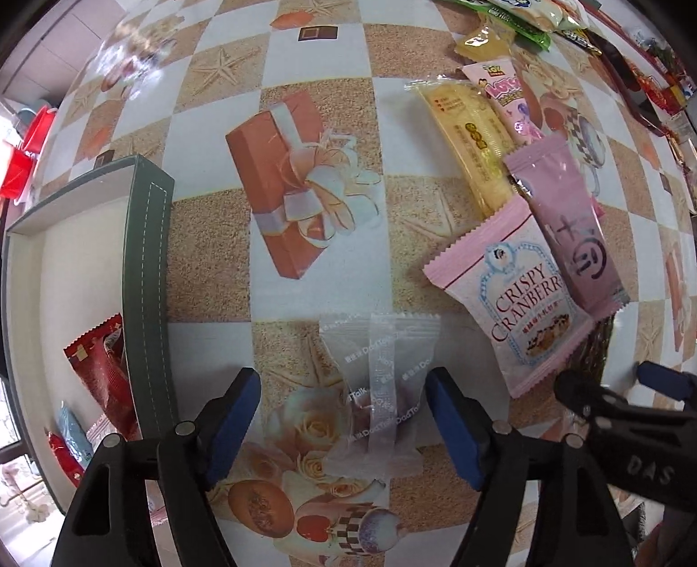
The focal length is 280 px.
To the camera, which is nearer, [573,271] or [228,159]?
[573,271]

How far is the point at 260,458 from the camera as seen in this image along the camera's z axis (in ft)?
0.38

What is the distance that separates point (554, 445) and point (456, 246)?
3.37 inches

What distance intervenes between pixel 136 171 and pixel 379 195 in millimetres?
114

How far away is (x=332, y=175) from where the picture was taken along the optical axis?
12.3cm

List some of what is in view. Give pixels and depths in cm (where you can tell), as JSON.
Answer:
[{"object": "clear snack packet", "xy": [381, 390]}, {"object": "mauve packet", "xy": [570, 228], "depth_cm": 9.7}, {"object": "pink cranberry packet", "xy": [516, 309], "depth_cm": 9.8}, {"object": "table", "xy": [205, 246], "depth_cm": 12.2}, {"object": "green-rimmed box", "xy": [149, 282], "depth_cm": 10.6}]

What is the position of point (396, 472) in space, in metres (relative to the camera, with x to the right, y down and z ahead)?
(0.025, 0.095, 0.115)

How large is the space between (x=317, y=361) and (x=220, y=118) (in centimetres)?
14.3

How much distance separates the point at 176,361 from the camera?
0.394 ft

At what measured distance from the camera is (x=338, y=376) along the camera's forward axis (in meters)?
0.12

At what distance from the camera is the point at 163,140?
4.98 inches

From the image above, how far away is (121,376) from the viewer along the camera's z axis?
9.4cm

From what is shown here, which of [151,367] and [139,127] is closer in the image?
[151,367]

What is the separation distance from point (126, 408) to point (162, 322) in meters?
0.05

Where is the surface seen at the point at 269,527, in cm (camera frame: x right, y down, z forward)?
(-4.8, 14.7, 11.4)

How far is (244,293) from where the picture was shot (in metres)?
0.12

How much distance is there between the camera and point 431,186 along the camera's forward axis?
0.12 meters

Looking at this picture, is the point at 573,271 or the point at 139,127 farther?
the point at 139,127
